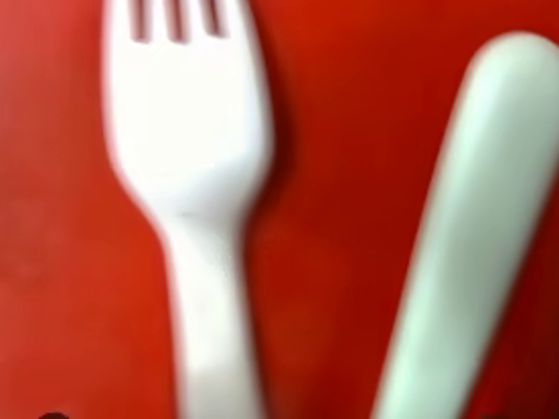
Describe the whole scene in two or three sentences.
A white fork lies on a red surface, with its tines towards the top of the picture. To its right is a pale green object with a rounded end, which looks like a handle. The view is close up and blurry, and both objects run out of the frame.
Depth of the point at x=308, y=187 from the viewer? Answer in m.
It's roughly 0.123 m from the lens.
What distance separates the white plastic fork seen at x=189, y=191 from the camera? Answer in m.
Roughly 0.112 m from the viewpoint.
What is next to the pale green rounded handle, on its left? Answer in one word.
Fork
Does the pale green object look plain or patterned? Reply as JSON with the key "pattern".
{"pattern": "plain"}
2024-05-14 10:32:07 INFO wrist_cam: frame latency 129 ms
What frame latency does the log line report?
129 ms
